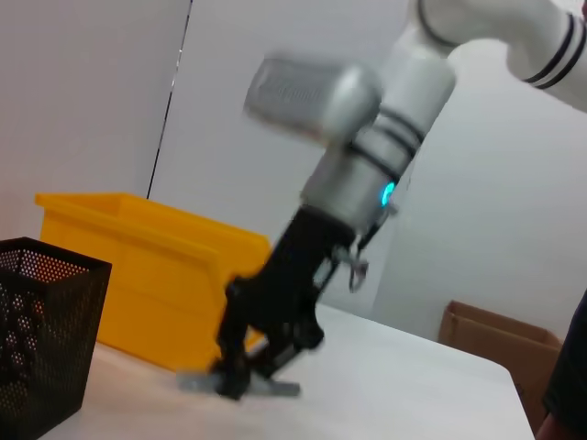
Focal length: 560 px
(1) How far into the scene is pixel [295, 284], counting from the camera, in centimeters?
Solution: about 37.3 centimeters
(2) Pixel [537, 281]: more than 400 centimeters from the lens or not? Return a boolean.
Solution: false
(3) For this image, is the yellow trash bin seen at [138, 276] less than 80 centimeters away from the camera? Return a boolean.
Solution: true
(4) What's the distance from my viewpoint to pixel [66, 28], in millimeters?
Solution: about 635 millimeters
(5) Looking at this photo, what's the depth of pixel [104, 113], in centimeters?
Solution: about 74.7 centimeters
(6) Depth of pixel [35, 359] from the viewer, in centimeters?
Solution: about 33.0 centimeters
